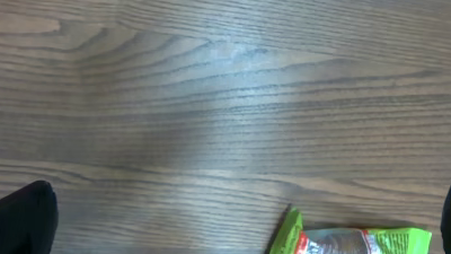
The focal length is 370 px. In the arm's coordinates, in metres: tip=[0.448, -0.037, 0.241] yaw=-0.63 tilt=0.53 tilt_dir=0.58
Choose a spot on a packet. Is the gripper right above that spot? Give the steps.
Packet: at (330, 252)
Going straight down, the gripper lands at: (189, 118)
Offset right in the image ≈ 0.139 m
Offset up in the image ≈ -0.133 m
Image right, in the arm's axes = (cos(yaw), sin(yaw)) = (cos(-0.63), sin(-0.63)) = (0.808, -0.589)
Image up, in the arm's axes = (-sin(yaw), cos(yaw)) = (0.589, 0.808)
Move = offset right × image right + offset up × image up = 0.139 × (0.808, -0.589) + (-0.133) × (0.589, 0.808) = (0.034, -0.189) m
Target = tip + move = (0.448, -0.037) + (0.034, -0.189) = (0.482, -0.226) m
Distance to move = √(0.034² + (-0.189)²) = 0.192 m
Lined up (within 0.02 m)? 0.192 ≥ 0.02, so no
